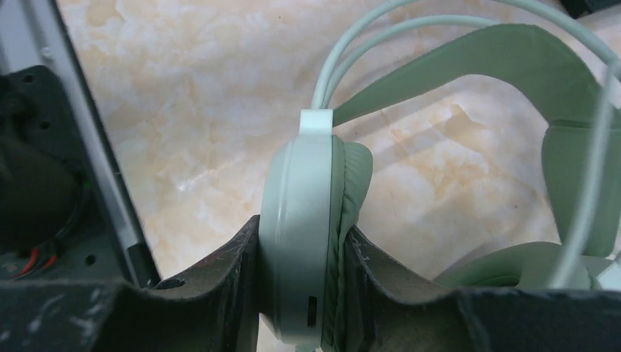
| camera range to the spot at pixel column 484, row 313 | 33 mm |
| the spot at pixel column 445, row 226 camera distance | 224 mm |
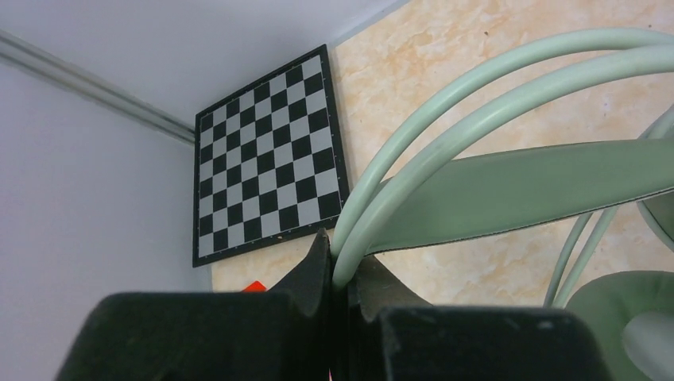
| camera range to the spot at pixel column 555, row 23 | 425 mm |
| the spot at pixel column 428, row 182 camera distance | 106 mm |
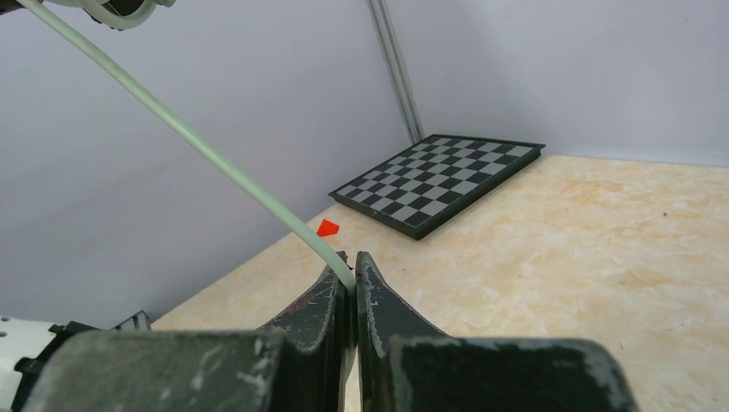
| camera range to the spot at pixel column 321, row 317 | 84 mm |
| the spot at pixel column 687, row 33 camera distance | 471 mm |
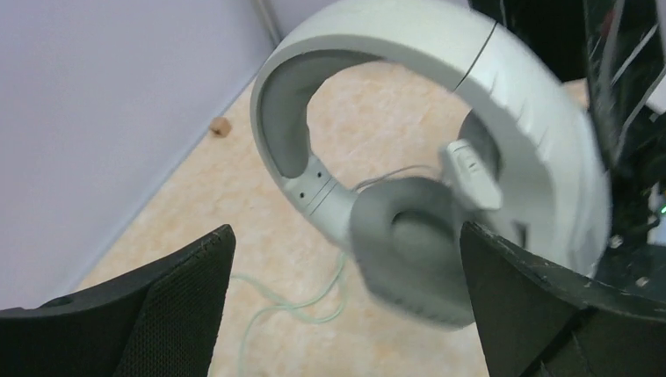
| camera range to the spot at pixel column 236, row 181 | 720 mm |
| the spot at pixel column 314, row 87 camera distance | 202 mm |
